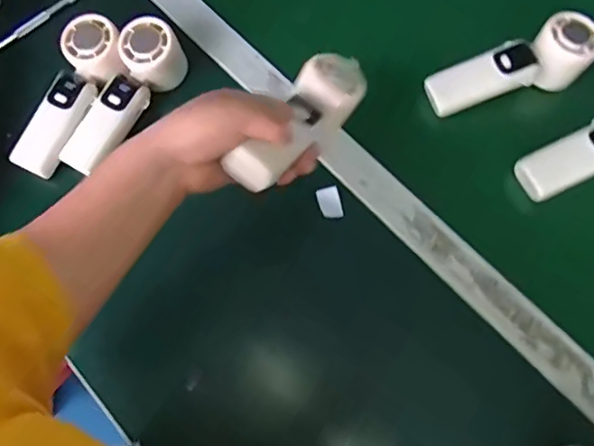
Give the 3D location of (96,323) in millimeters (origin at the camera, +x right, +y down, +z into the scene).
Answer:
(-238, 119, 626)

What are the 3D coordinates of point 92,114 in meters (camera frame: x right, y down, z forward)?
(-0.202, -0.108, 0.522)

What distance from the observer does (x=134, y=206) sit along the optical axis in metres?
0.363

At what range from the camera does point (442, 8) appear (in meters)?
0.766

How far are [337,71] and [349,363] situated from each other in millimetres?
440

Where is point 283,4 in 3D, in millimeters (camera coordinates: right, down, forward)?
(-18, -297, 718)

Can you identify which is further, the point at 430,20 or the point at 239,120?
the point at 430,20

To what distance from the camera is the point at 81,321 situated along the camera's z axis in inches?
13.76

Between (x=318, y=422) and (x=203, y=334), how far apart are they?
0.208 meters

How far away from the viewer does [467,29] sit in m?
0.789

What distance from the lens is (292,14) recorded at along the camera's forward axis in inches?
28.67

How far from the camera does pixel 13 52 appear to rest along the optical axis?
1.946 feet

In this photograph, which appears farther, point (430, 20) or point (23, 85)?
point (430, 20)

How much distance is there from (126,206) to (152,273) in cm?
31.6

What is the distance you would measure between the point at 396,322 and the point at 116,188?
49.3cm

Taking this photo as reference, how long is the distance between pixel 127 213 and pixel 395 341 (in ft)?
1.595

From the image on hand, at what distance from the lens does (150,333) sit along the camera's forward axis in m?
0.659

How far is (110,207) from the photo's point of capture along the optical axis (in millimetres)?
360

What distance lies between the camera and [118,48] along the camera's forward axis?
1.697 ft

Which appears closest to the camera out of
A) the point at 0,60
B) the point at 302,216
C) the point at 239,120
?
the point at 239,120

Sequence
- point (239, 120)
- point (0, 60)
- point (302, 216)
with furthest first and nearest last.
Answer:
point (302, 216)
point (0, 60)
point (239, 120)

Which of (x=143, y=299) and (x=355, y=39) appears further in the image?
(x=355, y=39)

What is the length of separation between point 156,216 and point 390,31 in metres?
0.537
